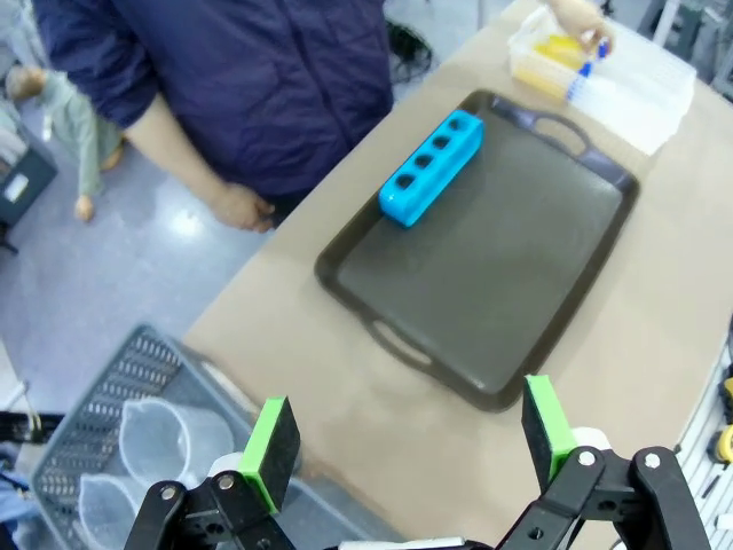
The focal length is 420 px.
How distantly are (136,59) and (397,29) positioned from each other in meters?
1.738

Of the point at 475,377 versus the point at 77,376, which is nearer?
the point at 475,377

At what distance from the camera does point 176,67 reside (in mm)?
454

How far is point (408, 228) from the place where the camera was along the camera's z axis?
0.530 meters

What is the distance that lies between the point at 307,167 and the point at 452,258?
0.312 meters

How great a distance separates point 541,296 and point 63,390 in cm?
200.7

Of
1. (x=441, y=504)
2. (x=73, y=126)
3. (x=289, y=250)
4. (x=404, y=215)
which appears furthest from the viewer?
(x=73, y=126)

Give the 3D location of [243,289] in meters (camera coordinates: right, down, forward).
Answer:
(-0.168, 0.010, 0.538)

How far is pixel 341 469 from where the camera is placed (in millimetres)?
445

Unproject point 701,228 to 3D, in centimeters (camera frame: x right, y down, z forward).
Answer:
(49.5, -7.9, 47.5)

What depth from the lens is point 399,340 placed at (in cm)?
48.4

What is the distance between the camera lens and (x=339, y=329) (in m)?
0.501

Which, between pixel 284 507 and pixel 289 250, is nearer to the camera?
pixel 284 507

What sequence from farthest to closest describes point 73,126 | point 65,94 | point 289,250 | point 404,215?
point 73,126, point 65,94, point 289,250, point 404,215

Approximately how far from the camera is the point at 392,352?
1.463 ft

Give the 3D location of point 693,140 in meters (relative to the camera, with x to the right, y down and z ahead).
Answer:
(0.552, -0.240, 0.524)

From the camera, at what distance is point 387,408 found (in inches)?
18.21

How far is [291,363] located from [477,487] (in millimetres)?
264

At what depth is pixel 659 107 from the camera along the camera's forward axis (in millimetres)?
553

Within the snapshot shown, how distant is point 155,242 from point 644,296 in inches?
72.47

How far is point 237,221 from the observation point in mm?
700

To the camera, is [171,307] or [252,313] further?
[171,307]

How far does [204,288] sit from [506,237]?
1.376 metres
